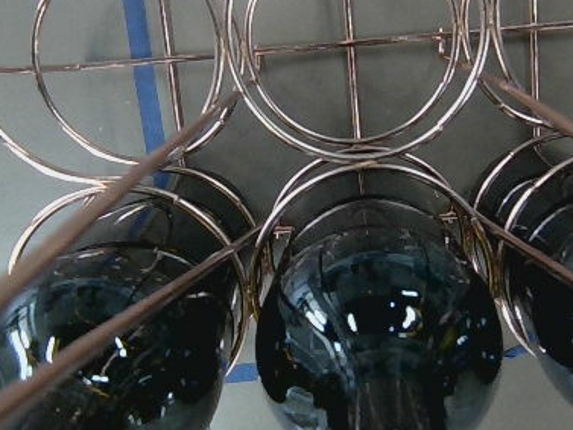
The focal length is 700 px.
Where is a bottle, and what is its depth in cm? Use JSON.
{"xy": [353, 383], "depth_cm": 16.4}
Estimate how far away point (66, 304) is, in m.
0.191
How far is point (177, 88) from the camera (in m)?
0.339
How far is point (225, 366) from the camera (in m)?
0.220
